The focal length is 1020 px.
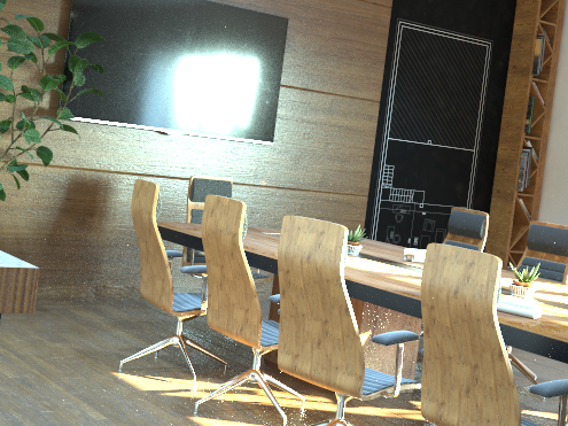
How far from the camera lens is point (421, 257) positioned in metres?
6.39

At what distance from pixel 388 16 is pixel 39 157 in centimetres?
389

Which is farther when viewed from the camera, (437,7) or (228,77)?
(437,7)

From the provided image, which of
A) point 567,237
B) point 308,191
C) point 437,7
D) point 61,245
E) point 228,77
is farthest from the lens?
point 437,7

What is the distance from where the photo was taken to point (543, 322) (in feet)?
14.5

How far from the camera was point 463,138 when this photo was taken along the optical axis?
1076 centimetres

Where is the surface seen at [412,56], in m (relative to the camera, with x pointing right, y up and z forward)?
(1.31, 1.59, 10.24)

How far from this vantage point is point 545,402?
6477 mm

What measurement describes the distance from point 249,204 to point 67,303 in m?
1.98

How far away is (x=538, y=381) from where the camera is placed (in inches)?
280

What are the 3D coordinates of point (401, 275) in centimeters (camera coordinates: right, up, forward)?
(65, -34, 560)

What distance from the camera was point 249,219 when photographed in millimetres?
9284

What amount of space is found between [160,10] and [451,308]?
17.5 feet

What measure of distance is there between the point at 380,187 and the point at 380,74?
3.77 ft

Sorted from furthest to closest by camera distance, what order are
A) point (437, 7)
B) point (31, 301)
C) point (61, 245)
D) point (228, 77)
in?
1. point (437, 7)
2. point (228, 77)
3. point (61, 245)
4. point (31, 301)

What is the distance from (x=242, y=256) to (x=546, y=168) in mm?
6492

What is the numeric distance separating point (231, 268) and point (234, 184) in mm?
3913

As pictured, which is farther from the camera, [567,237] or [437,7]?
[437,7]

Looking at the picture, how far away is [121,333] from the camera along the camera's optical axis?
7.15m

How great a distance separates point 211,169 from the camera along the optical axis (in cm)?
900

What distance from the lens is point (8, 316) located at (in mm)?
7310

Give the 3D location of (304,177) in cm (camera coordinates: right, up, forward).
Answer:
(20, 34, 956)

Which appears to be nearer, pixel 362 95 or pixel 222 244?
pixel 222 244
